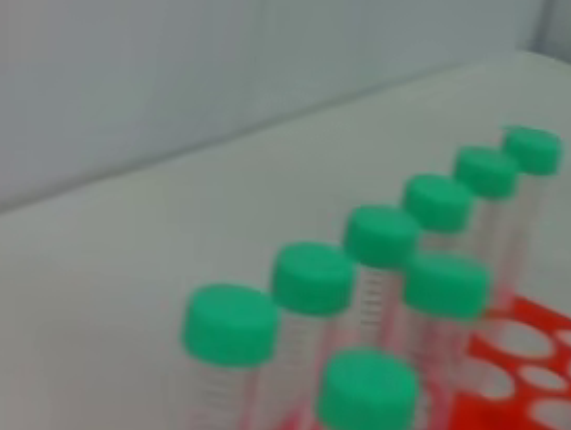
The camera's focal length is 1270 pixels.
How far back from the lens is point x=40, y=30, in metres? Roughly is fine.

About 0.54 m from the camera.

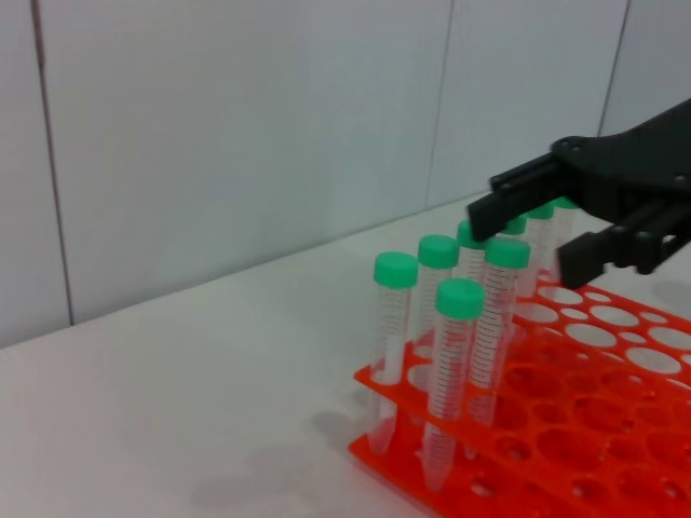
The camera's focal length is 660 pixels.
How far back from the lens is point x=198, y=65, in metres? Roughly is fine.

About 0.46 m from the camera.

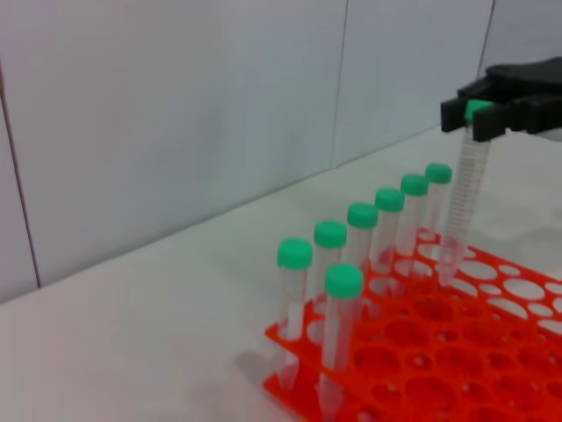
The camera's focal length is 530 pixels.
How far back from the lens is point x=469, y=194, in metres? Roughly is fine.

About 0.37 m from the camera.

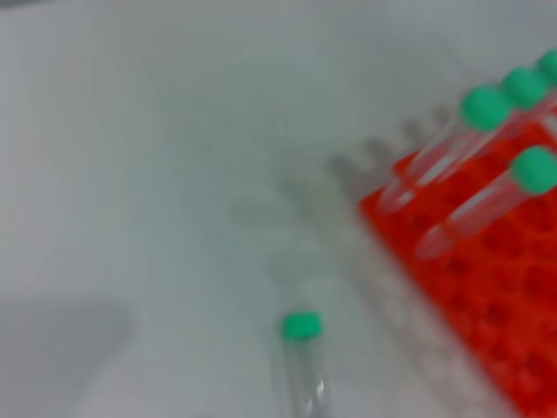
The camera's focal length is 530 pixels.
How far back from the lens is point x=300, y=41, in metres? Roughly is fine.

About 0.41 m from the camera.

